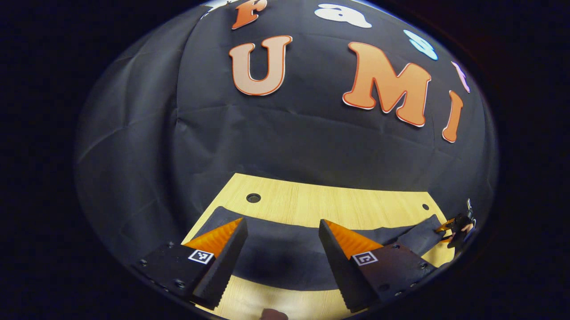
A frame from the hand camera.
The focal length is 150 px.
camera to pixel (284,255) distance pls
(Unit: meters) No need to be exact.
~0.31 meters

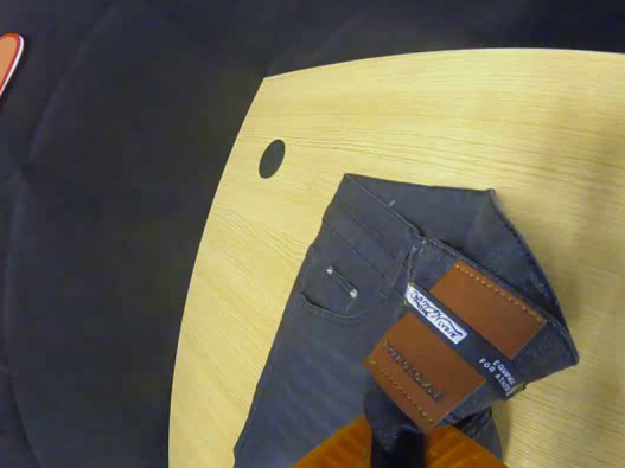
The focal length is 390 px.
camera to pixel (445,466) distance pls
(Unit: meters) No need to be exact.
~0.09 meters

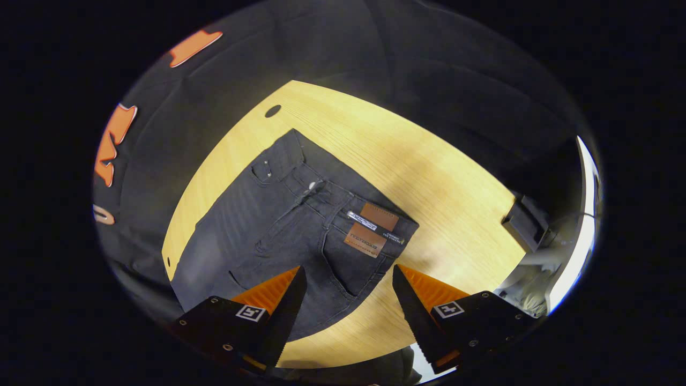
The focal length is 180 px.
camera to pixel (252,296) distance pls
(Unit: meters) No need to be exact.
~0.08 meters

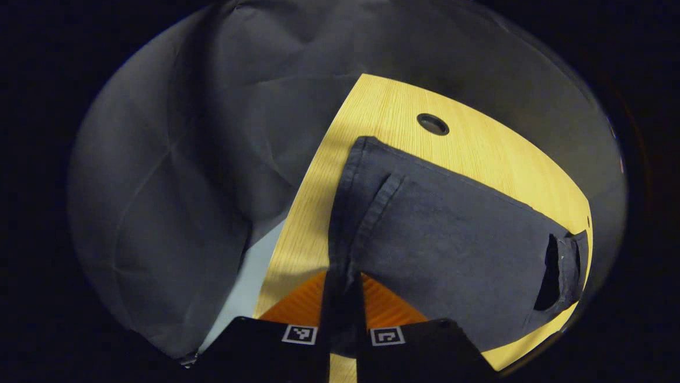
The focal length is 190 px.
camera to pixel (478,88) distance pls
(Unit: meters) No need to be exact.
~0.28 meters

